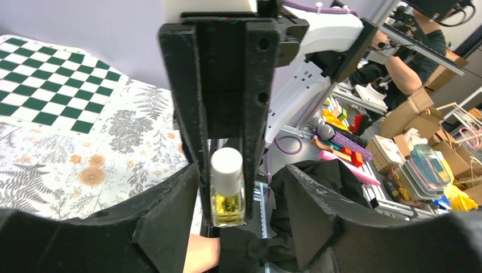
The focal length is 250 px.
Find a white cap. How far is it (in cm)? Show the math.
Location: (226, 158)
Opposite edges: (211, 172), (241, 172)
Size in the image = 241 - 211 = 30 px
True size ≈ 1.5 cm
Distance = focal length × true size / size in the image = 250 × 1.5 / 30 = 12.5 cm
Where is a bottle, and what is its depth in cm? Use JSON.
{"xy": [228, 202], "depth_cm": 14.4}
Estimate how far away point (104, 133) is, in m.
0.575
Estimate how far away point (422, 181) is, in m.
2.076
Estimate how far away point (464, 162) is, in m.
2.654
